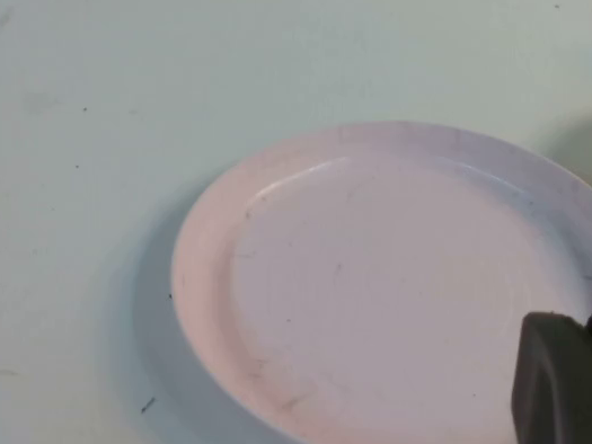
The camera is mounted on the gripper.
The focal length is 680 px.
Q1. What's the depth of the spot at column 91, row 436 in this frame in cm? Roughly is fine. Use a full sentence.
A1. Seen from the camera, the spot at column 91, row 436 lies at a depth of 23 centimeters.

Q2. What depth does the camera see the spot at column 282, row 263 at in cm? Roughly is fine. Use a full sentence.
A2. The spot at column 282, row 263 is at a depth of 29 centimeters.

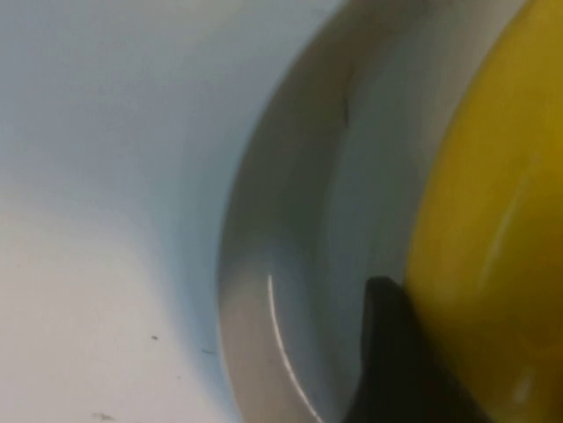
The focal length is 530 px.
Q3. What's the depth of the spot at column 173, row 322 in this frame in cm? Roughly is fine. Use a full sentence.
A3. Seen from the camera, the spot at column 173, row 322 lies at a depth of 15 centimeters.

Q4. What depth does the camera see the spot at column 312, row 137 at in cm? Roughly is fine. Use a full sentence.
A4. The spot at column 312, row 137 is at a depth of 14 centimeters.

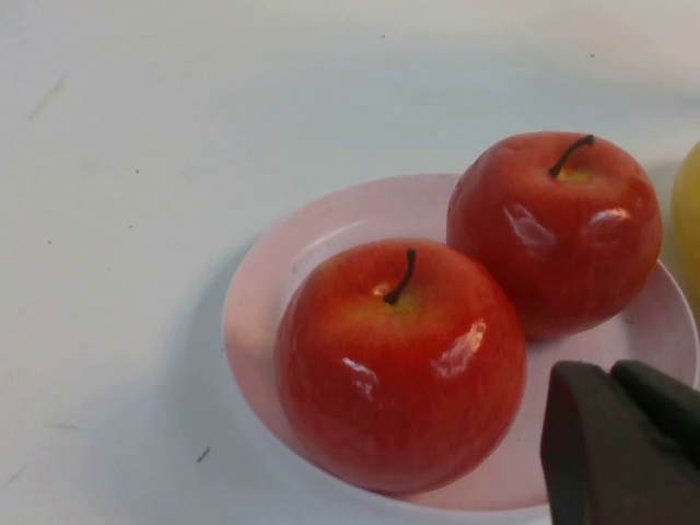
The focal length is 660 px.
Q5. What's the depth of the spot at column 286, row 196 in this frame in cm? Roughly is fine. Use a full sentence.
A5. Seen from the camera, the spot at column 286, row 196 lies at a depth of 36 centimeters.

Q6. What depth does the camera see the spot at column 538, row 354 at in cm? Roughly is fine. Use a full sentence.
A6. The spot at column 538, row 354 is at a depth of 27 centimeters.

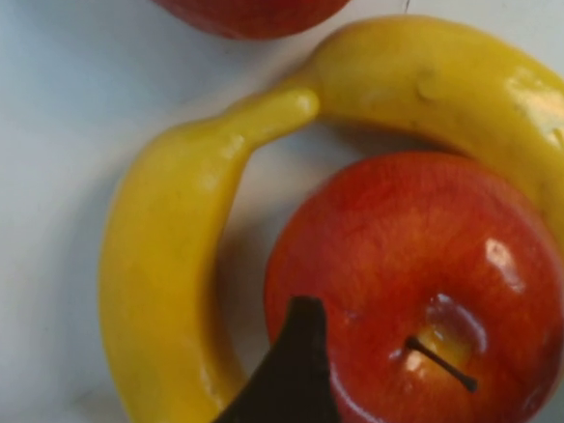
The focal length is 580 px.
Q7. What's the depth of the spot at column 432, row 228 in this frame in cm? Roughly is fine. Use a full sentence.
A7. Seen from the camera, the spot at column 432, row 228 lies at a depth of 14 centimeters.

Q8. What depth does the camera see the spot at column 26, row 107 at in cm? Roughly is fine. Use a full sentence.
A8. The spot at column 26, row 107 is at a depth of 20 centimeters.

